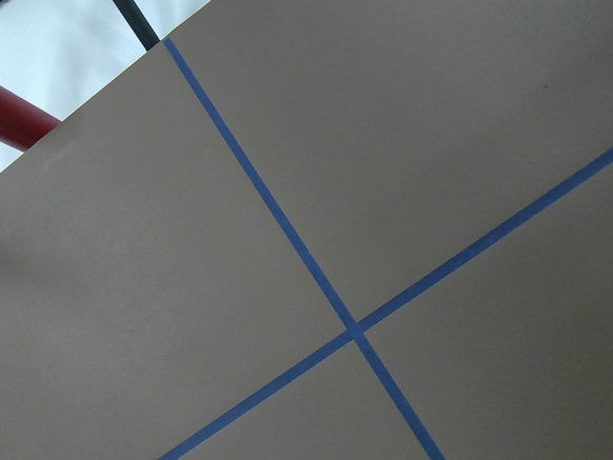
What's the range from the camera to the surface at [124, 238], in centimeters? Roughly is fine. 52 centimeters
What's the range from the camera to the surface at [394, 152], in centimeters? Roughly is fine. 45 centimeters
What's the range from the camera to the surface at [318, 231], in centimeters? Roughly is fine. 46 centimeters
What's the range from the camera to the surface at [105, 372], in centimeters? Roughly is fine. 49 centimeters
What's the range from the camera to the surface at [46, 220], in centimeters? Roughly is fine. 55 centimeters
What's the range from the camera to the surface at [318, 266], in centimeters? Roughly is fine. 45 centimeters
